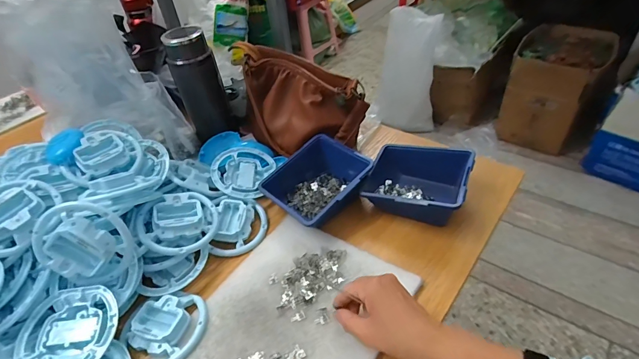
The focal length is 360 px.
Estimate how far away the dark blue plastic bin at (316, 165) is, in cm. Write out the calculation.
Endpoints: (284, 210), (354, 150)
Actual span ~ 13.9 cm
Span in pixels = sqrt((354 - 284)**2 + (210 - 150)**2) = 92 px
Depth = focal length * actual span / span in pixels = 360 * 13.9 / 92 = 54.4 cm
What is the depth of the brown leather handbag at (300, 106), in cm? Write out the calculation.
Endpoints: (247, 105), (370, 105)
Actual span ~ 20.6 cm
Span in pixels = 370 - 247 = 123 px
Depth = focal length * actual span / span in pixels = 360 * 20.6 / 123 = 60.3 cm
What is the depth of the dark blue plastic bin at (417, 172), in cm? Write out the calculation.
Endpoints: (371, 167), (467, 192)
Actual span ~ 14.3 cm
Span in pixels = sqrt((467 - 371)**2 + (192 - 167)**2) = 99 px
Depth = focal length * actual span / span in pixels = 360 * 14.3 / 99 = 52.0 cm
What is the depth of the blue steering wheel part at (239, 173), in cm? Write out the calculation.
Endpoints: (210, 167), (276, 167)
Actual span ~ 10.8 cm
Span in pixels = 276 - 210 = 66 px
Depth = focal length * actual span / span in pixels = 360 * 10.8 / 66 = 58.9 cm
